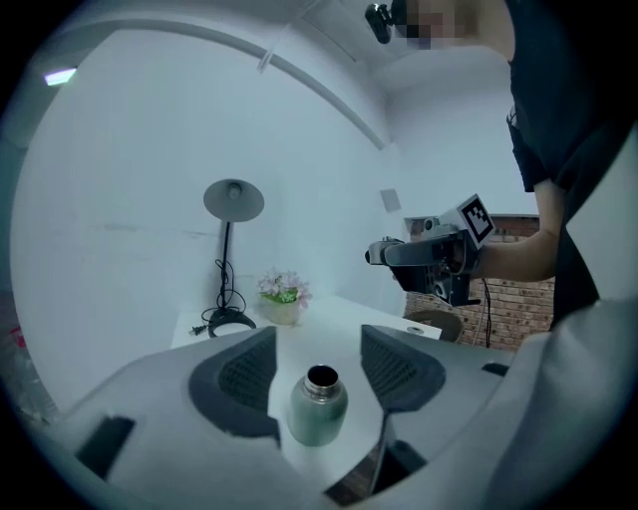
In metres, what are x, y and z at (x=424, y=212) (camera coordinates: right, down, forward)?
(0.910, -0.366, 1.122)

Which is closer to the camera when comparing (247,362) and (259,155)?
(247,362)

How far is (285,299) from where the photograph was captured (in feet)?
1.500

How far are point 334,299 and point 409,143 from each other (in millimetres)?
1589

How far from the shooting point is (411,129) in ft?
3.627

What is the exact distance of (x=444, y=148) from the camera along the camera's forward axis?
3.040ft

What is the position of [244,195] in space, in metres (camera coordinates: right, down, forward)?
(-0.175, -0.140, 0.320)

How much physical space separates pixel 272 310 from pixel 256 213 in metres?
0.326

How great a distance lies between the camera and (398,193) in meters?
1.204

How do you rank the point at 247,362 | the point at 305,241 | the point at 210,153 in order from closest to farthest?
the point at 247,362 < the point at 210,153 < the point at 305,241

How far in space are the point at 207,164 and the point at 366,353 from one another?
69.8 centimetres

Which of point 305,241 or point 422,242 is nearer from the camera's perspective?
point 422,242

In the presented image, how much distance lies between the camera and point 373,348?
7.9cm

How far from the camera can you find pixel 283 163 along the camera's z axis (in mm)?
645

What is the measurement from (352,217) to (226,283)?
2.746 feet

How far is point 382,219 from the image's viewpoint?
4.210 feet

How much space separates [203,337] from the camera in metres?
0.316
